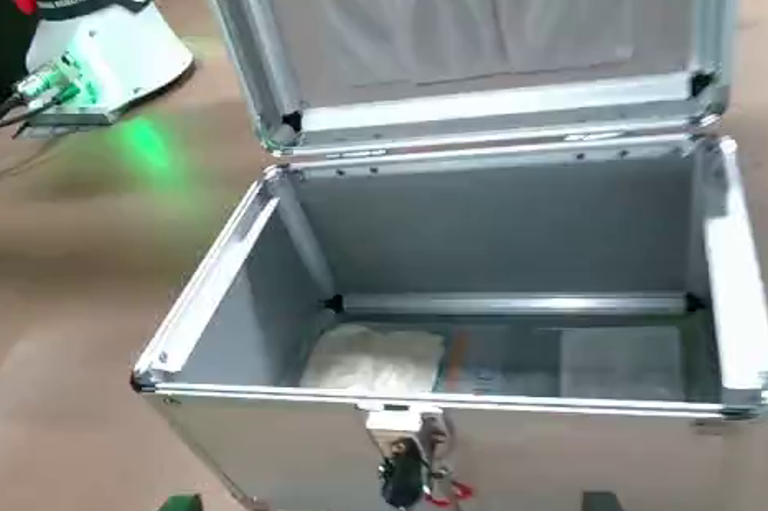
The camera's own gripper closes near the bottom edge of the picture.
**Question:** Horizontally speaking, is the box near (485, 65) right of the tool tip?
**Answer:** Yes

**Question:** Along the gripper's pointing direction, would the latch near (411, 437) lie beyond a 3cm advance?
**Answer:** Yes

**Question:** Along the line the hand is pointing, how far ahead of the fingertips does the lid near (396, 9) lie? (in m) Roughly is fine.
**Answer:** The lid near (396, 9): 0.20m.

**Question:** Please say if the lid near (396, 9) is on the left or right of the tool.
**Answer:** Confirmed: left.

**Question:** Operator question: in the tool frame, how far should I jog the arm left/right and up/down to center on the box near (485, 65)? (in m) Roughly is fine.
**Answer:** The alignment correction needed for the box near (485, 65) in the tool frame is 0.04m to the right and 0.14m up.

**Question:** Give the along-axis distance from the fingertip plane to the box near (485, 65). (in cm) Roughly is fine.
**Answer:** 21cm more.

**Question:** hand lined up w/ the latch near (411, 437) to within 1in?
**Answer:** Yes

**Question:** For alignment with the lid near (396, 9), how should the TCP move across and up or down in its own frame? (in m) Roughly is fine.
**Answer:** It's 0.01m to the left and 0.17m up in the gripper's frame.

